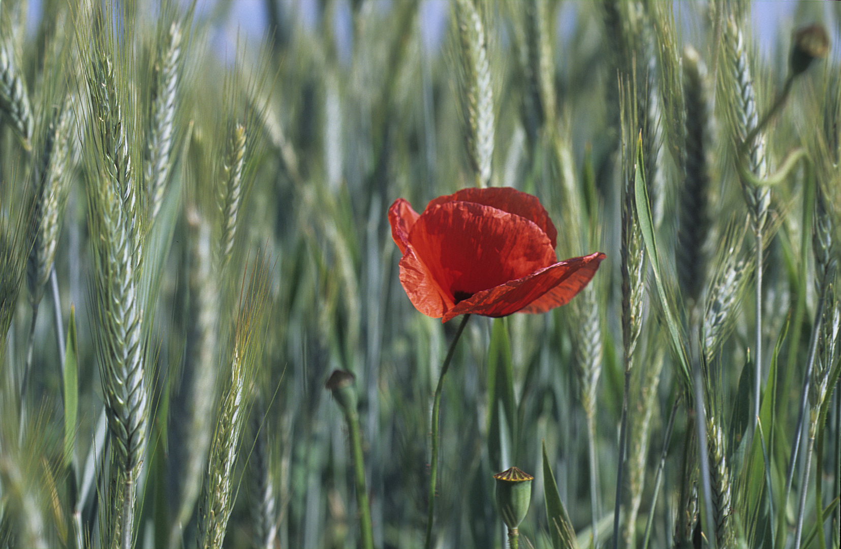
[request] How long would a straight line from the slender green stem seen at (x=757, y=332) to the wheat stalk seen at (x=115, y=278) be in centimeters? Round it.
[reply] around 22 cm
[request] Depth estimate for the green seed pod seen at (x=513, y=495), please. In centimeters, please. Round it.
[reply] around 23 cm
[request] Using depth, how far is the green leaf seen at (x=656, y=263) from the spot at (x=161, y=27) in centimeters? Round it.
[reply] around 22 cm
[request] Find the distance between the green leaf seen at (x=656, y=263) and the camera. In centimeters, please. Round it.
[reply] around 22 cm
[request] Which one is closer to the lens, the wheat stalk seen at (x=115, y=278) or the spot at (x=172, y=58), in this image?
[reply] the wheat stalk seen at (x=115, y=278)
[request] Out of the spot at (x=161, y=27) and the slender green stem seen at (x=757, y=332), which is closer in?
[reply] the slender green stem seen at (x=757, y=332)
